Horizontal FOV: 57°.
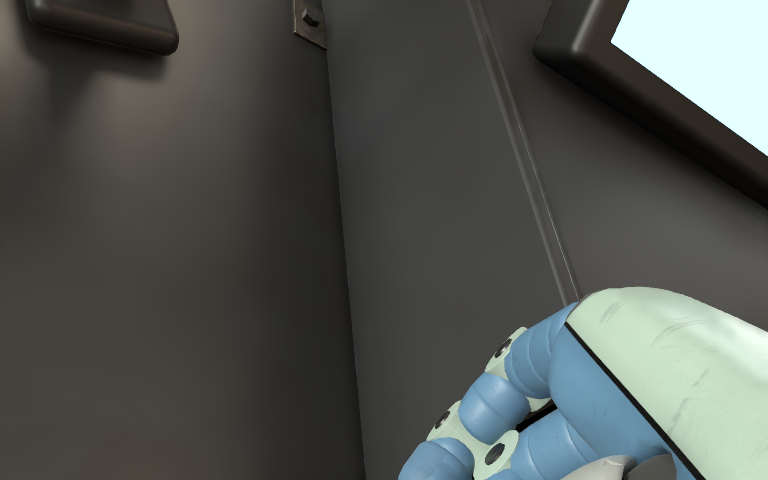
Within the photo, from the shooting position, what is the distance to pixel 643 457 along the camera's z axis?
81 millimetres

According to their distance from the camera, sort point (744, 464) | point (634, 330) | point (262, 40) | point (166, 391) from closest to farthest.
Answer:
point (744, 464)
point (634, 330)
point (166, 391)
point (262, 40)

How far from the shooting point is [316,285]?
0.316 meters

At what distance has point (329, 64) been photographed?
1.410 ft

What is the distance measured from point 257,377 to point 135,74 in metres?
0.154

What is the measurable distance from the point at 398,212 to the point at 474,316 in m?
0.078

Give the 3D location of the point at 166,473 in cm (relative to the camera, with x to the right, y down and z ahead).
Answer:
(-6.9, 7.4, 22.4)

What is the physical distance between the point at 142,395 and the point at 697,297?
0.703 feet

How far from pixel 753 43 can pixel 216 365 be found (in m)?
0.299

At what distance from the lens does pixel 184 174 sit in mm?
305

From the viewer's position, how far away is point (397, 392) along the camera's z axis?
0.889 feet

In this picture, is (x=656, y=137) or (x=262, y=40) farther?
(x=262, y=40)

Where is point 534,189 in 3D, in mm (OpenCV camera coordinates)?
(53, -18, 248)

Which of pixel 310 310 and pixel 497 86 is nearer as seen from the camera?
pixel 497 86

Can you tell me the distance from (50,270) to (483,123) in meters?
0.168

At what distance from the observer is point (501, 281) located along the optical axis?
0.798ft

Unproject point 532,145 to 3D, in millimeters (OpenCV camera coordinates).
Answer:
(57, -36, 270)

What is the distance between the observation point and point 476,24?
310mm

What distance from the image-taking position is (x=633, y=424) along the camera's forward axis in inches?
3.22

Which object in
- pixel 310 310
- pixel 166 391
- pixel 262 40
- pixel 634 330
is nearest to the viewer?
pixel 634 330

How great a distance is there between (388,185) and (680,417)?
257 millimetres

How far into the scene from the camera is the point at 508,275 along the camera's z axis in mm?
241

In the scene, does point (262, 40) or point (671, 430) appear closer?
point (671, 430)
